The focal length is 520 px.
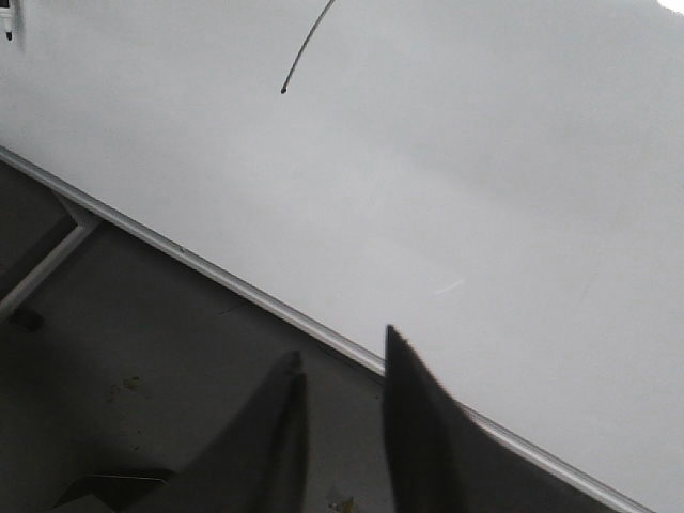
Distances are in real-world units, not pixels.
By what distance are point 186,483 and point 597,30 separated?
1.148 ft

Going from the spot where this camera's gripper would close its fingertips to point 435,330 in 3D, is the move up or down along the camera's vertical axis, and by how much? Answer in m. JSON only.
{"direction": "down", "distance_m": 0.043}

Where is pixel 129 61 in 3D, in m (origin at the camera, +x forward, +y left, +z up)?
(0.495, 0.195, 0.171)

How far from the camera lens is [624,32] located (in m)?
0.318

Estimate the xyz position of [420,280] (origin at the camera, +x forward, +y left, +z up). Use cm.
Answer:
(44.6, -6.9, -3.1)

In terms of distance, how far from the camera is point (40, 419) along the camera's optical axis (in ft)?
3.857

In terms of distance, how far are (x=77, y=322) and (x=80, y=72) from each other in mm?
927

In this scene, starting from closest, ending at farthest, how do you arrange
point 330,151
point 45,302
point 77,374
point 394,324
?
point 330,151 → point 394,324 → point 77,374 → point 45,302

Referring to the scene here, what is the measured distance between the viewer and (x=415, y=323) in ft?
1.526

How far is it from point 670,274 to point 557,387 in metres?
0.126

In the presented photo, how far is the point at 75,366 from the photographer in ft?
4.065

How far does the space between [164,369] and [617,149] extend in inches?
44.11

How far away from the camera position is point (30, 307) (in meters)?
1.307

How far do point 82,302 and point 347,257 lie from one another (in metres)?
1.073

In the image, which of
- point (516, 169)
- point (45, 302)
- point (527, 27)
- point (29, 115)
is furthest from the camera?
point (45, 302)

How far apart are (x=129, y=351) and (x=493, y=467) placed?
1.308 metres

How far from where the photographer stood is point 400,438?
0.099 meters

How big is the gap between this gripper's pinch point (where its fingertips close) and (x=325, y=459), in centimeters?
109.2

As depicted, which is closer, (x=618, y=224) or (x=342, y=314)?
(x=618, y=224)

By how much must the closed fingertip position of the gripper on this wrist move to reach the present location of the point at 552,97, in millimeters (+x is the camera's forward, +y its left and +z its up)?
(232, -137, 128)

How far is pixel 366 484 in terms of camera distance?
1096 mm

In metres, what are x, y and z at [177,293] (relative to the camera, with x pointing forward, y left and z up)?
(1.323, 0.403, -0.123)

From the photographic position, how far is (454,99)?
0.378 meters

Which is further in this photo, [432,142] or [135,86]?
[135,86]

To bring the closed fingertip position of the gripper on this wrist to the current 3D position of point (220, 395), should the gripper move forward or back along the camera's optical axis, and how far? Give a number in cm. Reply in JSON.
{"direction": "back", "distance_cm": 2.5}

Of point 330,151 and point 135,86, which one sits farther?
point 135,86

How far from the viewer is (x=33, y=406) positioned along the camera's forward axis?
3.908ft
